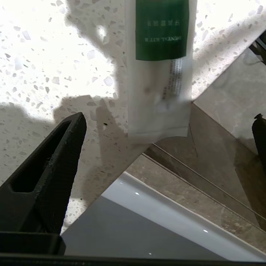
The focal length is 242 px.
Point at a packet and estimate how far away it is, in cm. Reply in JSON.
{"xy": [159, 84], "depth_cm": 13.6}
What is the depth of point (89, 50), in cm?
13.4
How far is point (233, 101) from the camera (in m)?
1.161
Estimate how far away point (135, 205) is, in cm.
54.5
